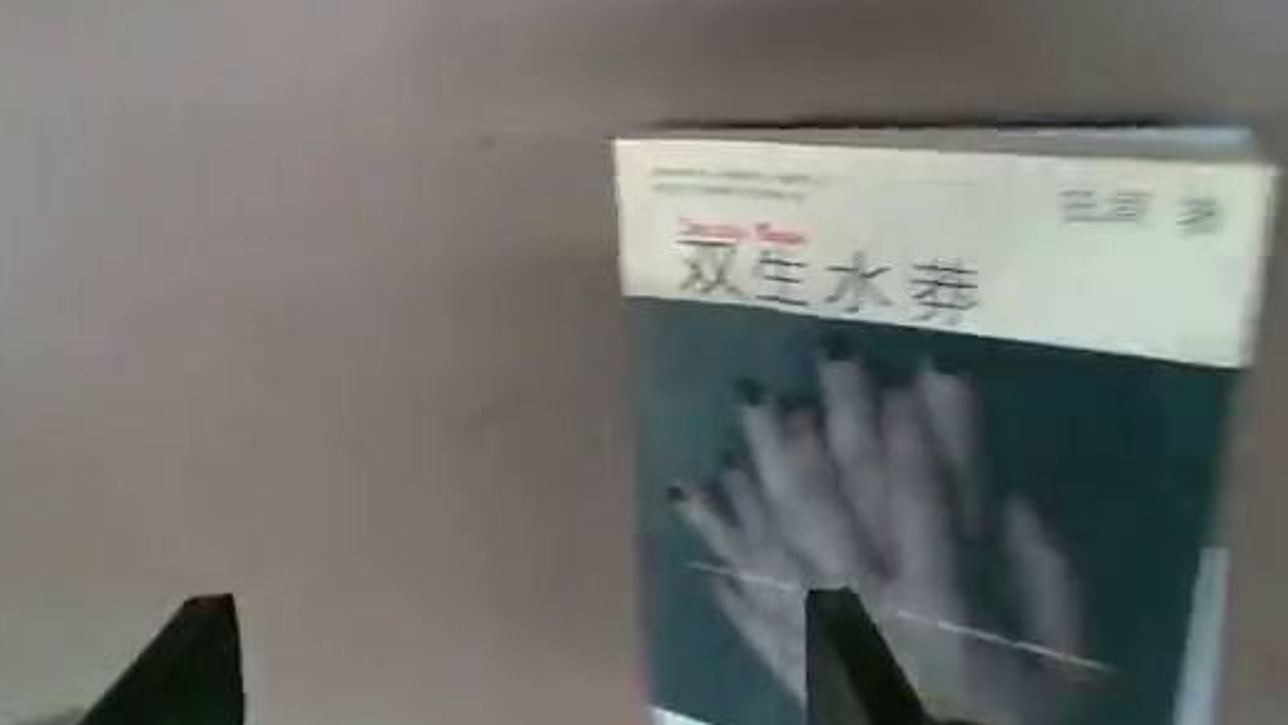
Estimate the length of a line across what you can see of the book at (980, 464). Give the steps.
True span ≈ 16.6 cm
Opposite edges: (640, 469), (1223, 462)
Apparent span = sqrt((1223 - 640)^2 + (469 - 462)^2) = 583 px
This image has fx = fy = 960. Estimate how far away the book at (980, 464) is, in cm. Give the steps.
Distance from the camera = focal length * true span / apparent span = 960 * 16.6 / 583 = 27.3 cm
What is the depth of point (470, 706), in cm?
46.5
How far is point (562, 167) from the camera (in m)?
0.363
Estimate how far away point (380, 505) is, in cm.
45.4
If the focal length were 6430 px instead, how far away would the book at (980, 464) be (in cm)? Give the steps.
Distance from the camera = focal length * true span / apparent span = 6430 * 16.6 / 583 = 183.1 cm
